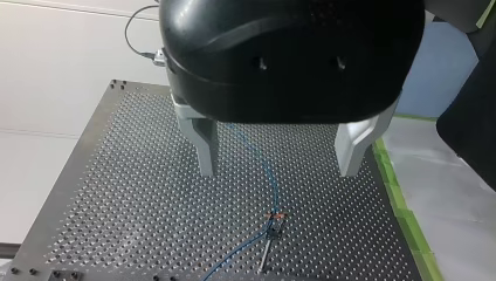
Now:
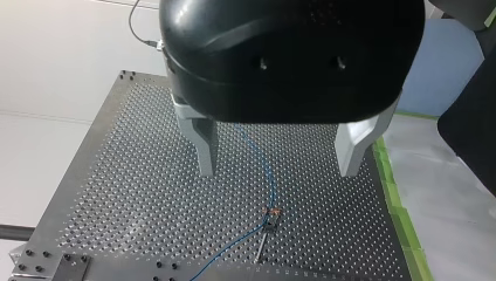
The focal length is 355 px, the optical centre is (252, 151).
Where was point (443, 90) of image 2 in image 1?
[440, 92]
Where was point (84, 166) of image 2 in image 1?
[74, 178]
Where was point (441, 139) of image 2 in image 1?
[441, 141]
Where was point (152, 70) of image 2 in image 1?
[144, 80]
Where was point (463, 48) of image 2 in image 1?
[457, 50]
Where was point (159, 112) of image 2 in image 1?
[152, 121]
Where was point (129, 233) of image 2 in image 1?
[123, 246]
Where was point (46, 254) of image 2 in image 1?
[33, 272]
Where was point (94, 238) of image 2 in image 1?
[85, 252]
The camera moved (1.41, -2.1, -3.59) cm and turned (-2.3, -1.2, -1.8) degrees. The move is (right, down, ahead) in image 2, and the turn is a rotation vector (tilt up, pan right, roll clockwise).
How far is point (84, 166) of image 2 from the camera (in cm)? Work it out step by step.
In image 1: (74, 178)
Lens distortion: small
With the camera's turn undone = (74, 178) rotated by (2.3, 1.2, 1.8) degrees = (83, 158)
Parallax in y = 158 − 166 = -8 px, too small to triangulate
Depth ≈ 84.9 cm
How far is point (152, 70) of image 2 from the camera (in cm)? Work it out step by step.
In image 1: (144, 80)
Lens distortion: small
With the camera's turn undone = (144, 80) rotated by (2.3, 1.2, 1.8) degrees = (154, 62)
Parallax in y = 62 − 70 = -8 px, too small to triangulate
Depth ≈ 169.0 cm
